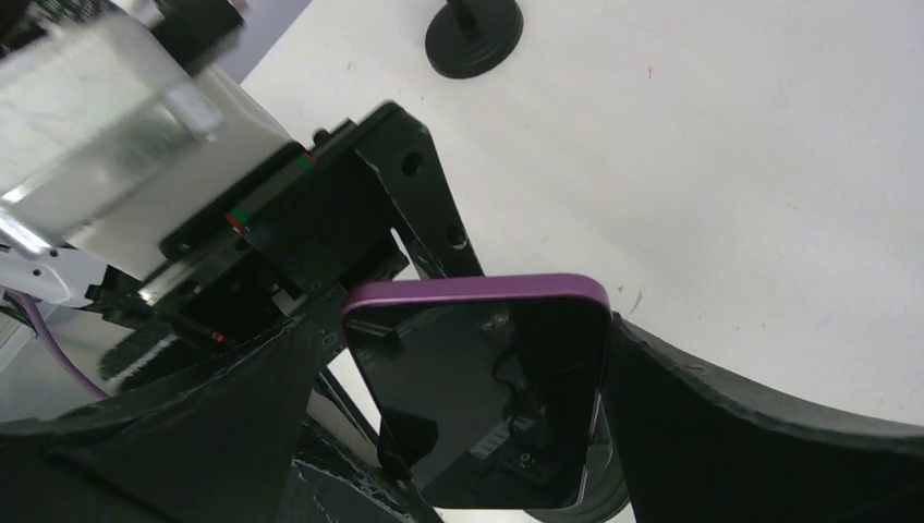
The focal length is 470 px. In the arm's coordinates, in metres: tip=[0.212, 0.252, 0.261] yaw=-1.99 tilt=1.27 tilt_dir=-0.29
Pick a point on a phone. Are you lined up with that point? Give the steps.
Phone: at (479, 349)
Where the gripper would land, going straight down: (576, 383)
Error right in the image ≈ 0.015 m (measured parallel to the ground, though from here the point appears left of the landing spot)
Error up in the image ≈ -0.015 m (measured parallel to the ground, though from here the point appears above the landing spot)
Image right, in the arm's axes = (cos(yaw), sin(yaw)) = (cos(-1.99), sin(-1.99)) = (-0.407, -0.913)
Image up, in the arm's axes = (-sin(yaw), cos(yaw)) = (0.913, -0.407)
Move = error right * image right + error up * image up = 0.015 * (-0.407, -0.913) + (-0.015) * (0.913, -0.407) = (-0.020, -0.008) m
New position = tip + move = (0.212, 0.252) + (-0.020, -0.008) = (0.192, 0.244) m
Length of the move = sqrt((-0.020)^2 + (-0.008)^2) = 0.022 m
Lined up (within 0.02 m)? 0.022 >= 0.02, so no
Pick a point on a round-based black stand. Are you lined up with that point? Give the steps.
Round-based black stand: at (476, 26)
Where the gripper would land, going straight down: (576, 383)
Error right in the image ≈ -0.068 m
Error up in the image ≈ 0.378 m
Image right, in the arm's axes = (cos(yaw), sin(yaw)) = (cos(-1.99), sin(-1.99)) = (-0.407, -0.913)
Image up, in the arm's axes = (-sin(yaw), cos(yaw)) = (0.913, -0.407)
Move = error right * image right + error up * image up = -0.068 * (-0.407, -0.913) + 0.378 * (0.913, -0.407) = (0.373, -0.092) m
New position = tip + move = (0.212, 0.252) + (0.373, -0.092) = (0.585, 0.160) m
Length of the move = sqrt(0.373^2 + (-0.092)^2) = 0.384 m
Lined up (within 0.02 m)? 0.384 >= 0.02, so no
